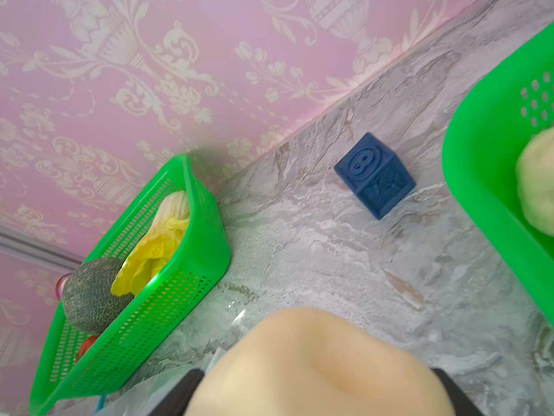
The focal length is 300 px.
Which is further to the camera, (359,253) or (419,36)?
(419,36)

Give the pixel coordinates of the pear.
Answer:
(314, 395)

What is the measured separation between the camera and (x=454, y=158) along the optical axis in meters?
0.180

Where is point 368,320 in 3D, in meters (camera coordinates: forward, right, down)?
(0.273, 0.088, 0.099)

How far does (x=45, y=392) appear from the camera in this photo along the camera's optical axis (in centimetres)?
48.9

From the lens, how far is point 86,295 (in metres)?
0.512

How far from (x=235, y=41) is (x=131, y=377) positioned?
0.514 m

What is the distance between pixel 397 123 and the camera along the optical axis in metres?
0.366

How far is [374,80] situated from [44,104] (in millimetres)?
525

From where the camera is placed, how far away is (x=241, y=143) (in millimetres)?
582

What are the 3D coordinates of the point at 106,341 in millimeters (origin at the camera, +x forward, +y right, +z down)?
(410, -214, 159)

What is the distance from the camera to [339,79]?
18.95 inches

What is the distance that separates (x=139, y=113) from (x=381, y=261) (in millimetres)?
461

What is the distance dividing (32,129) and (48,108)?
0.207ft

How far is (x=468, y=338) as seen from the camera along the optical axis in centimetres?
21.1

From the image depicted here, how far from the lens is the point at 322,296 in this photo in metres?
0.323

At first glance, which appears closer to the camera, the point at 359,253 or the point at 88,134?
the point at 359,253

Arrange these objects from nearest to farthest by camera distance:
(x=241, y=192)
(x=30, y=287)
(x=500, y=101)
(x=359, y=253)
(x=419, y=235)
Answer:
(x=500, y=101) < (x=419, y=235) < (x=359, y=253) < (x=241, y=192) < (x=30, y=287)
